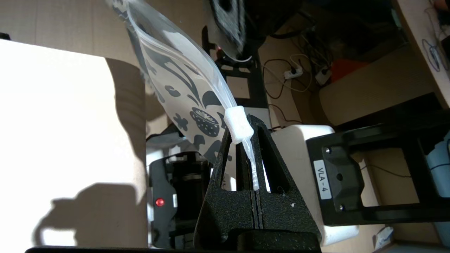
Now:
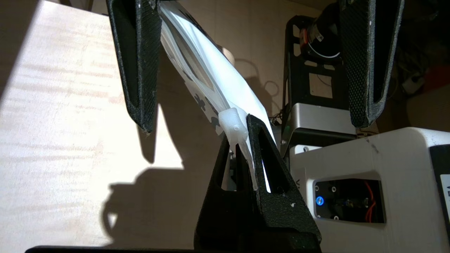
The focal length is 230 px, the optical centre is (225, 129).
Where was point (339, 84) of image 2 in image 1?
[254, 85]
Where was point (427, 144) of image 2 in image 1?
[304, 138]
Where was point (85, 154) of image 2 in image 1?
out of view
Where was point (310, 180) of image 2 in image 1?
[234, 176]
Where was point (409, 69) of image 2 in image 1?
[319, 63]
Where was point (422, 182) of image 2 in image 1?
[303, 168]
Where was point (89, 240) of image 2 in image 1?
out of view
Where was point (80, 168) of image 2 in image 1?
out of view
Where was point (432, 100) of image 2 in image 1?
[337, 89]
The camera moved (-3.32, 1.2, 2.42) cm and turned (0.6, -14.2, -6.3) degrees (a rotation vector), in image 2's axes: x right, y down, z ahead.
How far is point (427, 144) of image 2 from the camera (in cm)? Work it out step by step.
In image 1: (304, 138)
Lens distortion: small
With the camera's turn undone = (304, 138) rotated by (-0.6, 14.2, 6.3) degrees = (373, 155)
Disparity in x = 373 - 427 = -54 px
Pixels from centre = 373 - 225 = 148 px
Depth = (focal length · move right - pixels from centre · move ahead) / disparity = (230 · (-3.32) - 148 · 2.42) / (-54) = (-763.6 - 358.16) / (-54) = -1121.76 / (-54) = 20.8 cm
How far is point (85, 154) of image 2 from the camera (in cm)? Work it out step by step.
In image 1: out of view, so can't triangulate
Estimated depth ≈ 19.6 cm
